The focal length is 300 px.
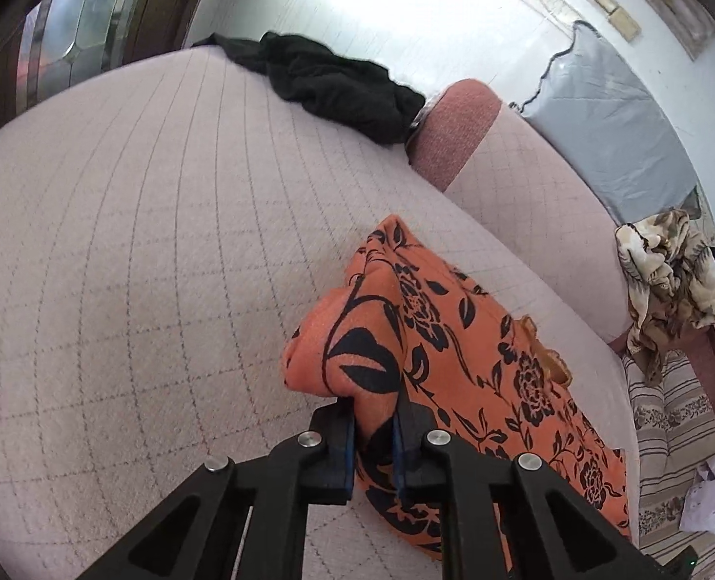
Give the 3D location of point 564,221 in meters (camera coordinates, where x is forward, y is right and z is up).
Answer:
(0.476, 0.404, 0.141)

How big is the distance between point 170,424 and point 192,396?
2.0 centimetres

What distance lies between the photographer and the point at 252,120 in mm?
320

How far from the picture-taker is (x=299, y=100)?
0.379 metres

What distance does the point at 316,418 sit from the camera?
9.1 centimetres

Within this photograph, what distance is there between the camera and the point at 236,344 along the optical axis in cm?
16.7

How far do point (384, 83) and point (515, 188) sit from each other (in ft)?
0.966

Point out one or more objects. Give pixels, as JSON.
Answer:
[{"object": "orange garment", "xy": [472, 358]}]

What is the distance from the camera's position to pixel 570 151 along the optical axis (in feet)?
1.604

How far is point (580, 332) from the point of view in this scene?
48.1 centimetres

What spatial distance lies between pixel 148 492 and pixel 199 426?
48 millimetres

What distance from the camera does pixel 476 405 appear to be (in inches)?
7.54

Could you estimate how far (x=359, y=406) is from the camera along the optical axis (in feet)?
0.306

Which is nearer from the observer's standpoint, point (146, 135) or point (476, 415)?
point (476, 415)

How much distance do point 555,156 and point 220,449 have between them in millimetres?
676

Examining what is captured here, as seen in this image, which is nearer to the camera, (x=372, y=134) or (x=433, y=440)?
(x=433, y=440)

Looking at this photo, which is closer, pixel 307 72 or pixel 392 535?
pixel 392 535

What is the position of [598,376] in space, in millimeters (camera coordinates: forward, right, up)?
(425, 468, -163)
